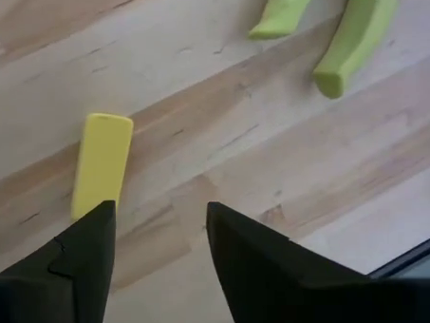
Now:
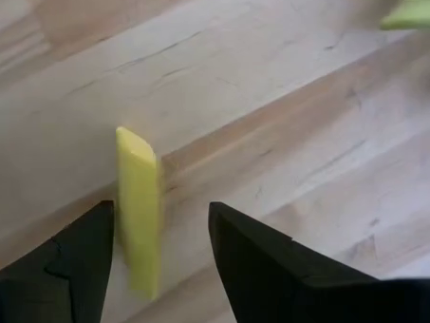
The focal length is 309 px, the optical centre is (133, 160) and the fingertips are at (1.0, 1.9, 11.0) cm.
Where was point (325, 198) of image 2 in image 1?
[232, 171]
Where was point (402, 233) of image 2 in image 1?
[305, 203]
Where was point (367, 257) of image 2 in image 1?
[279, 224]
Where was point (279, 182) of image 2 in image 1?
[192, 157]
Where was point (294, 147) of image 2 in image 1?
[200, 128]
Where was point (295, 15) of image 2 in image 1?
[188, 28]
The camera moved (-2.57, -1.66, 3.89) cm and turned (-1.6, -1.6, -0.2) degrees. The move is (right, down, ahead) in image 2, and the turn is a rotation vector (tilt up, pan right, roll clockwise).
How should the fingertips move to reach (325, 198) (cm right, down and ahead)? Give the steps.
Match in image 1: (232, 171)
Lens distortion: small
Corrected for the turn = (232, 171) rotated by (1.6, 1.6, 0.2) degrees = (242, 163)
Disparity in x = 242 - 325 = -83 px
Pixels from centre = 242 - 133 = 109 px
Depth = (focal length · move right - pixels from centre · move ahead) / disparity = (309 · (-2.57) - 109 · 3.89) / (-83) = (-794.13 - 424.01) / (-83) = -1218.14 / (-83) = 14.7 cm
Right of the camera = (x - centre x) · depth / focal length = (325 - 133) · 14.7 / 309 = 9.1 cm
Down from the camera = (y - centre y) · depth / focal length = (198 - 160) · 14.7 / 309 = 1.8 cm
From the fingertips = (right, down, depth) - fingertips = (9.1, 1.8, 14.7) - (1.0, 1.9, 11.0) = (8.1, -0.1, 3.7) cm
Between the fingers? no
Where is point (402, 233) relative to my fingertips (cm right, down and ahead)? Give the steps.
Match in image 1: (305, 203)
Lens distortion: small
Corrected for the turn = (305, 203) rotated by (1.6, 1.6, 0.2) degrees = (316, 195)
Disparity in x = 316 - 402 = -86 px
Pixels from centre = 316 - 133 = 183 px
Depth = (focal length · move right - pixels from centre · move ahead) / disparity = (309 · (-2.57) - 183 · 3.89) / (-86) = (-794.13 - 711.87) / (-86) = -1506 / (-86) = 17.5 cm
Right of the camera ≈ 15.5 cm
Down from the camera ≈ 4.2 cm
From the fingertips = (right, down, depth) - fingertips = (15.5, 4.2, 17.5) - (1.0, 1.9, 11.0) = (14.5, 2.3, 6.5) cm
Between the fingers? no
